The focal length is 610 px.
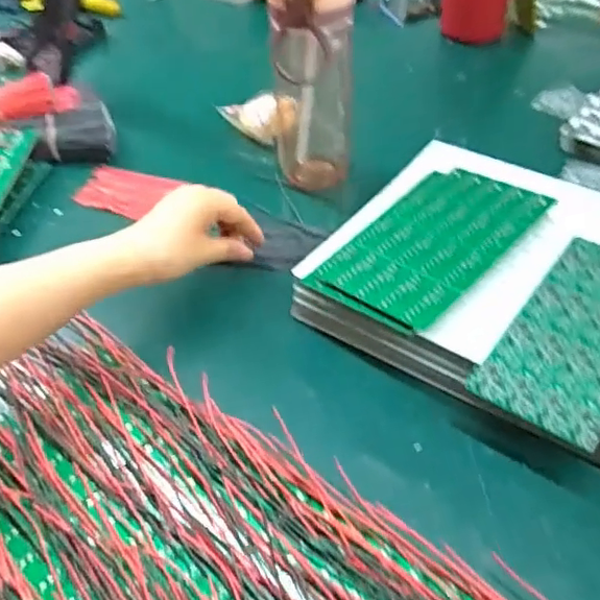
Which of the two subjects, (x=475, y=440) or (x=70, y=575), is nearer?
(x=70, y=575)

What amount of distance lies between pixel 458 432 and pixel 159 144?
0.476m

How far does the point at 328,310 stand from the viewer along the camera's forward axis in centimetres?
46.3

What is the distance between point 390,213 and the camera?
20.01 inches

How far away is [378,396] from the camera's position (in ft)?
1.429

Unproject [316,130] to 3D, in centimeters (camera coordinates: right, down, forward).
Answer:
(1.7, -17.3, 62.6)

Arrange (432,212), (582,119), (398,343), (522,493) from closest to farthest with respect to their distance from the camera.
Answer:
(522,493)
(398,343)
(432,212)
(582,119)

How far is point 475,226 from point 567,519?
0.731 ft

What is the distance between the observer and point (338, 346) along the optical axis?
1.537ft

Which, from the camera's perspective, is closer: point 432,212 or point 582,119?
point 432,212

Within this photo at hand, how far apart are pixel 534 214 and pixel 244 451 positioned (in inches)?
11.48

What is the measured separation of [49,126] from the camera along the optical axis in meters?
0.669

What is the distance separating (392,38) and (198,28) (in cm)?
30.6

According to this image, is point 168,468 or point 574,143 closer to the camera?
point 168,468

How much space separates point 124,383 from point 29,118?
0.381 meters

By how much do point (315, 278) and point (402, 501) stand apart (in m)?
0.173

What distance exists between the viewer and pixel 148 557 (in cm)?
35.5

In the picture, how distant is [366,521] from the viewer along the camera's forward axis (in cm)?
36.0

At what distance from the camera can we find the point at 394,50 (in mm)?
857

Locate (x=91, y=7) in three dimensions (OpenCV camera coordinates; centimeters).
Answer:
(-32.6, -45.7, 95.6)

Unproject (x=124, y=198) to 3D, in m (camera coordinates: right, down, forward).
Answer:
(-0.176, -0.101, 0.613)

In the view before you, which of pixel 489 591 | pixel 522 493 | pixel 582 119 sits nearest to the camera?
pixel 489 591

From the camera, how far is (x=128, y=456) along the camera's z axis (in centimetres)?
40.3
